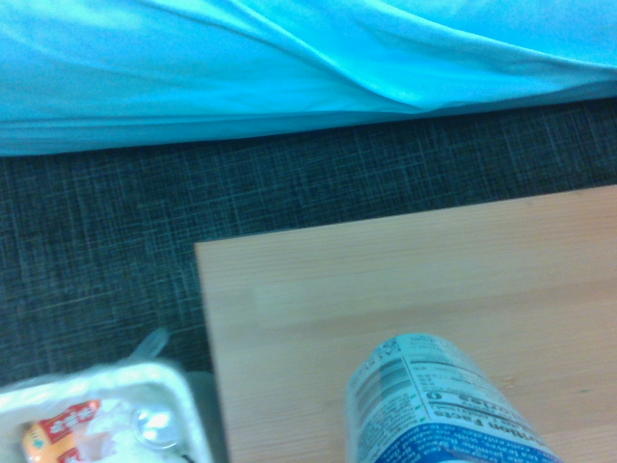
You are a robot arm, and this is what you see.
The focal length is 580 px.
Relative to the camera, is point x=270, y=170 farther off than point x=492, y=14? -> Yep.
Say how far point x=465, y=242 is from the trash bin @ x=188, y=415. Report lengths in centimeters. Digits only. -> 23.4
How much distance separates the camera from the trash bin @ x=188, y=415 in centimeters? Digits only. -> 42.7
depth of point x=321, y=252
Report lengths in centimeters. Digits only. -> 40.6
Estimate how far from the lens point x=503, y=211 is. Report lengths in centimeters. Digits only. -> 41.1
How far back from the lens is point x=195, y=436 in centimeters? Digits only. -> 42.4
point x=529, y=245 further than 57 cm from cam -> Nope.
